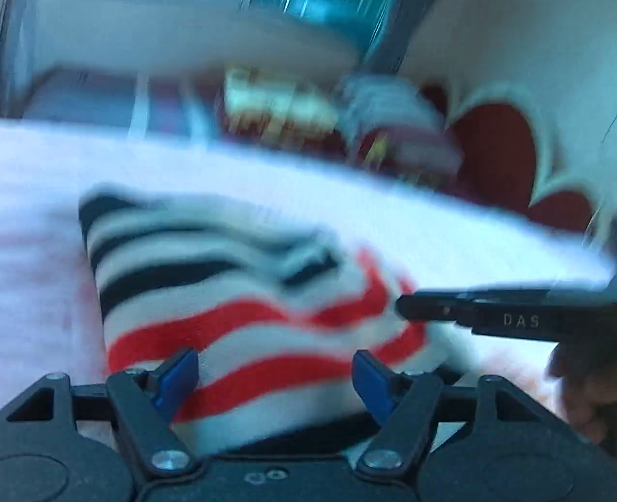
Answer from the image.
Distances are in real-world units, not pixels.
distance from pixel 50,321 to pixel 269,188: 10 inches
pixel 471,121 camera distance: 65 inches
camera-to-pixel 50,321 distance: 7 inches
